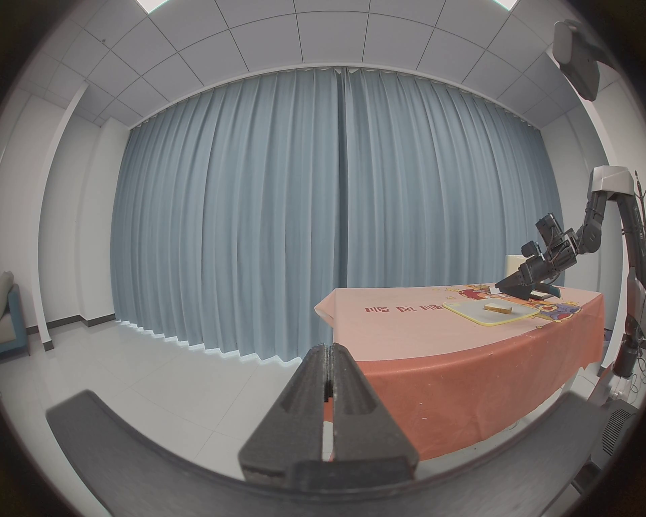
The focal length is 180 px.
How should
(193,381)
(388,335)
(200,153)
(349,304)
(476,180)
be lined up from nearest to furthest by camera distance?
1. (388,335)
2. (349,304)
3. (193,381)
4. (476,180)
5. (200,153)

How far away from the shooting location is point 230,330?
1.363 m

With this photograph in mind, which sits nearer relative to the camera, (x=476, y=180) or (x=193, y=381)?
(x=193, y=381)

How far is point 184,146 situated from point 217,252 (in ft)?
4.058

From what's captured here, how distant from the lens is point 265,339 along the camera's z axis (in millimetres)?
1340

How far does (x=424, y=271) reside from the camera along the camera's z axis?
4.058 ft

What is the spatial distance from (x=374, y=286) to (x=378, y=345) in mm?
1032

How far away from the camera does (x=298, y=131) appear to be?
51.27 inches

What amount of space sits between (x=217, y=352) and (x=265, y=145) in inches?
75.10

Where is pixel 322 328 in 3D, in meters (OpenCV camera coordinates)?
(0.002, 0.546, 1.286)

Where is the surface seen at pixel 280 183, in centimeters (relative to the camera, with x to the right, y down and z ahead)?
(-33.0, -57.9, 130.5)

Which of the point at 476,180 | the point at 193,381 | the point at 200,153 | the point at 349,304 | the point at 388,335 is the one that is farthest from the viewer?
the point at 200,153

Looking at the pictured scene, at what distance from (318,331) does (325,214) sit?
890mm

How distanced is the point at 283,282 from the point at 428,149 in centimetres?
165.8

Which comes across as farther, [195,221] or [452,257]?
[195,221]

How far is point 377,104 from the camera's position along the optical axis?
1.264 metres

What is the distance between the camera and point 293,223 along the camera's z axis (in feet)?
4.287

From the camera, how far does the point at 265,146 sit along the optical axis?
1283mm

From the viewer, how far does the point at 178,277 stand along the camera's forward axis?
53.30 inches

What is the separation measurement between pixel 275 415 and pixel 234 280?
145.8cm

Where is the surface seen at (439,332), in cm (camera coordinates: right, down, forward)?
(23.5, 15.1, 29.6)

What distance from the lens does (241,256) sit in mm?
1337

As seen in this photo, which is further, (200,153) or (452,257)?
(200,153)
